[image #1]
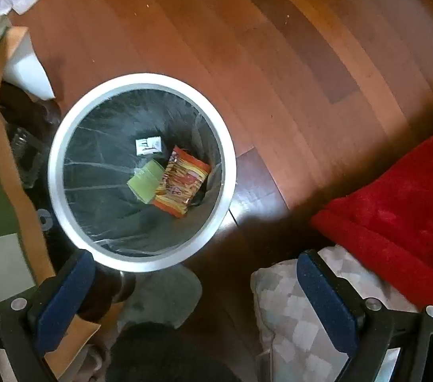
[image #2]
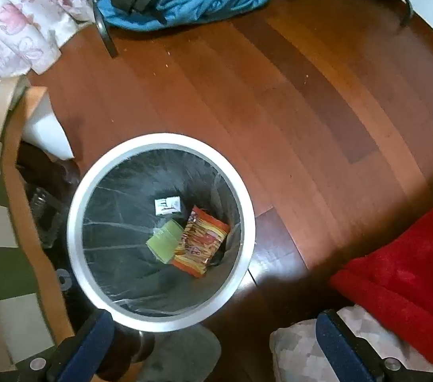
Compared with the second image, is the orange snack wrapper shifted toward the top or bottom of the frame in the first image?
top

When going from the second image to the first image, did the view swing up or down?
down

